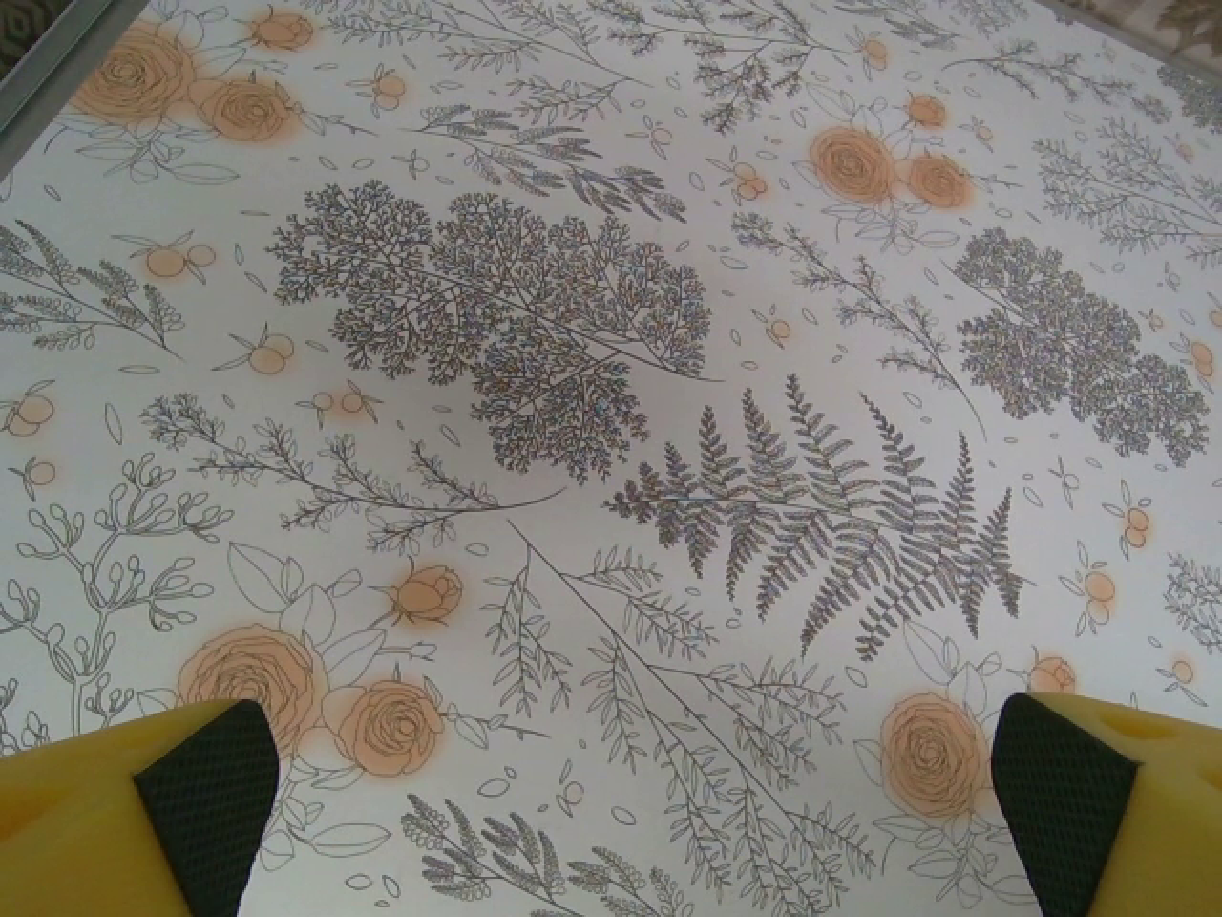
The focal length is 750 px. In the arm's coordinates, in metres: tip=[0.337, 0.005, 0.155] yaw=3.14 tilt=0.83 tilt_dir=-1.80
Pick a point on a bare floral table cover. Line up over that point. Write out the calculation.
Bare floral table cover: pixel (625, 409)
Where the gripper would land: (519, 734)
Gap right in the picture ≈ 0.033 m
Gap up in the picture ≈ 0.107 m
Picture right, in the arm's axes = (cos(yaw), sin(yaw)) = (cos(3.14), sin(3.14)) = (-1.000, 0.002)
Picture up, in the arm's axes = (-sin(yaw), cos(yaw)) = (-0.002, -1.000)
Move = gap right · picture right + gap up · picture up = 0.033 · (-1.000, 0.002) + 0.107 · (-0.002, -1.000) = (-0.033, -0.107) m
Target = tip + move = (0.337, 0.005) + (-0.033, -0.107) = (0.304, -0.102) m
Length of the move = √((-0.033)² + (-0.107)²) = 0.112 m
Lined up before the move (within 0.02 m)? 0.112 ≥ 0.02, so no
